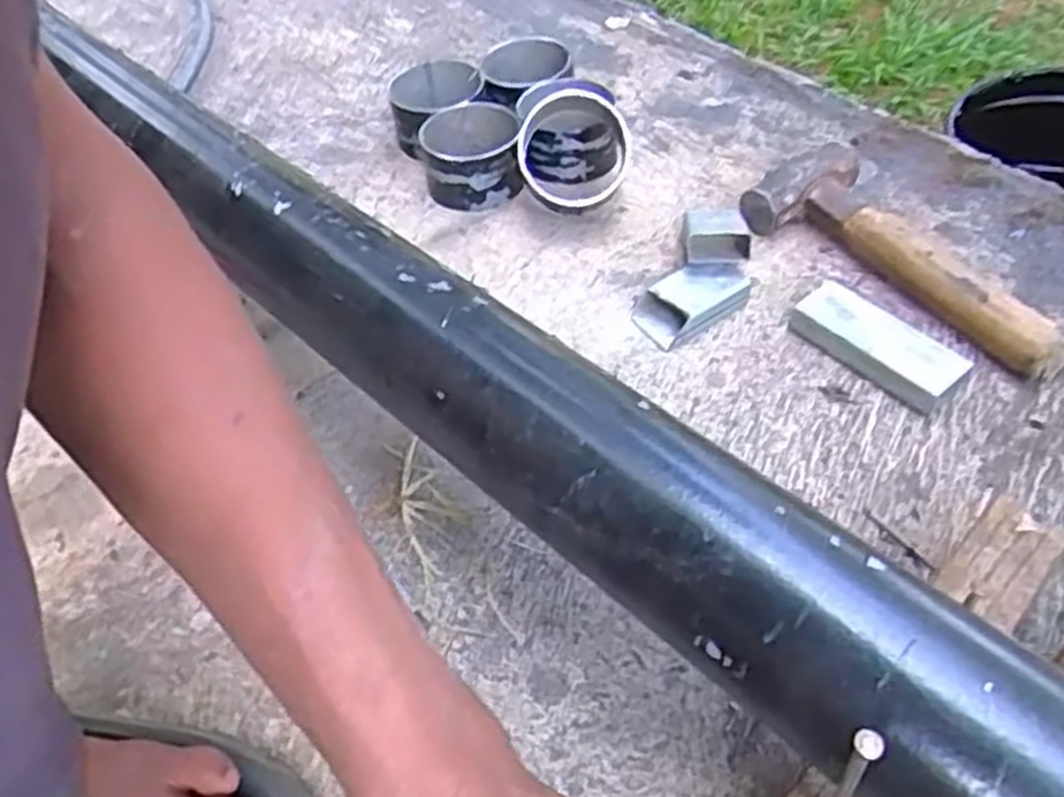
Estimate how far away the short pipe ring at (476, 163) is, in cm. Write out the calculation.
Endpoints: (471, 102), (471, 212)
True span ≈ 8.1 cm
Span in pixels = 212 − 102 = 110 px
Focal length ≈ 900 px
Depth = focal length × true span ÷ span in pixels = 900 × 8.1 ÷ 110 = 66.3 cm
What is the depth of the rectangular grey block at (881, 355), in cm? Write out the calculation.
Endpoints: (800, 301), (954, 393)
True span ≈ 10.4 cm
Span in pixels = √((954 − 800)² + (393 − 301)²) = 179 px
Depth = focal length × true span ÷ span in pixels = 900 × 10.4 ÷ 179 = 52.3 cm
